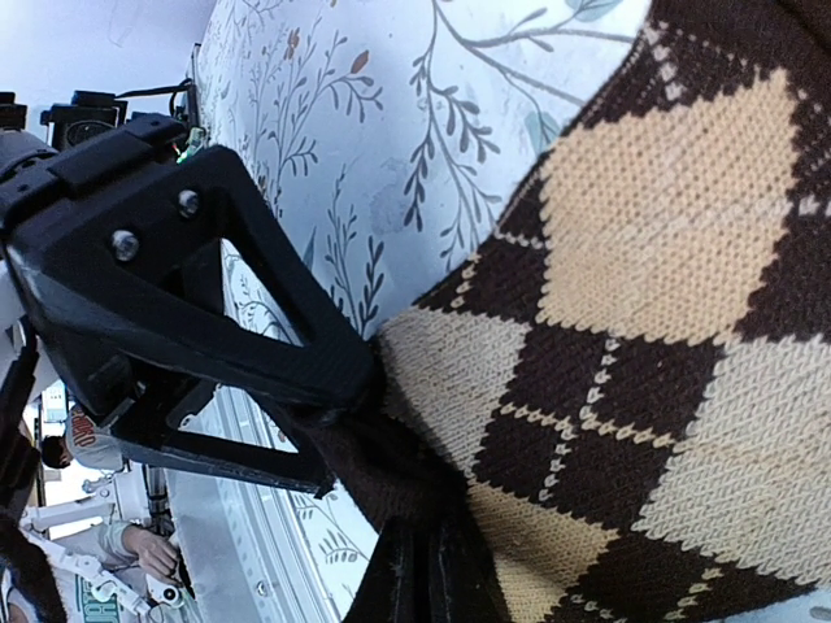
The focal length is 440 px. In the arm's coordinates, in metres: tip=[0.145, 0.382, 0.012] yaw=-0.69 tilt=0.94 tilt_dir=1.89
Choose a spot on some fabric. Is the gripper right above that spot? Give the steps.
Fabric: at (618, 366)
Where the gripper would land: (435, 529)
Error right in the image: about 0.045 m
Error up in the image: about 0.043 m
Image right, in the arm's axes = (cos(yaw), sin(yaw)) = (cos(-0.69), sin(-0.69)) = (0.771, -0.637)
Image up, in the arm's axes = (-sin(yaw), cos(yaw)) = (0.637, 0.771)
Move = error right * image right + error up * image up = 0.045 * (0.771, -0.637) + 0.043 * (0.637, 0.771) = (0.062, 0.004) m
New position = tip + move = (0.145, 0.382) + (0.062, 0.004) = (0.207, 0.386) m
Length of the move = sqrt(0.062^2 + 0.004^2) = 0.062 m
Lined up (within 0.02 m)? 0.062 >= 0.02, so no
